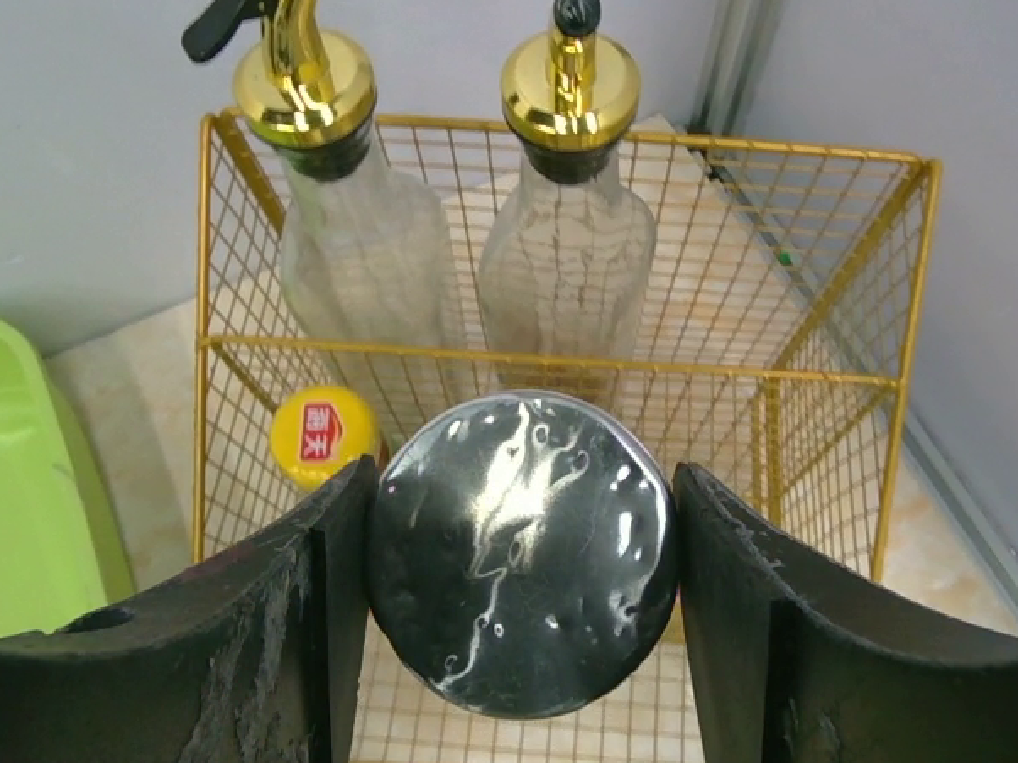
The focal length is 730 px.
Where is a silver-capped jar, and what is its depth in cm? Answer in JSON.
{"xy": [521, 557], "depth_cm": 12.2}
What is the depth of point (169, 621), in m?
0.072
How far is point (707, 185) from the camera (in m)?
0.539
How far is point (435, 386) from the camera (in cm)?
29.1
